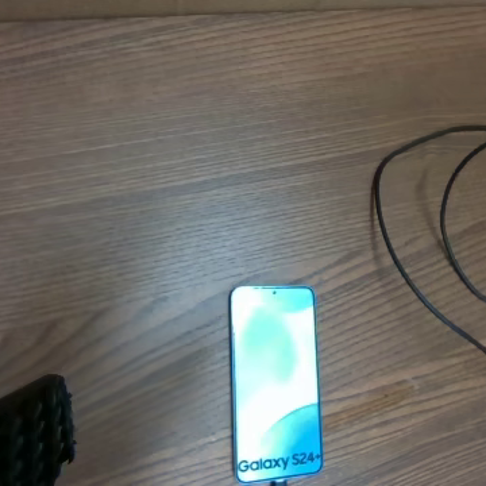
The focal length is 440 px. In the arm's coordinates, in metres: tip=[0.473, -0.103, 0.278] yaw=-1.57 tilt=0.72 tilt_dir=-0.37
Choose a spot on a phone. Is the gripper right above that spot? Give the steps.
Phone: pixel (274, 336)
Going straight down, the gripper lands at: (177, 351)
Gap right in the picture ≈ 0.080 m
Gap up in the picture ≈ 0.013 m
Picture right, in the arm's axes = (cos(yaw), sin(yaw)) = (cos(-1.57), sin(-1.57)) = (0.001, -1.000)
Picture up, in the arm's axes = (-sin(yaw), cos(yaw)) = (1.000, 0.001)
Move = gap right × picture right + gap up × picture up = 0.080 × (0.001, -1.000) + 0.013 × (1.000, 0.001) = (0.013, -0.080) m
New position = tip + move = (0.473, -0.103) + (0.013, -0.080) = (0.486, -0.183) m
Distance to move = √(0.013² + (-0.080)²) = 0.081 m
Lined up (within 0.02 m)? 0.081 ≥ 0.02, so no
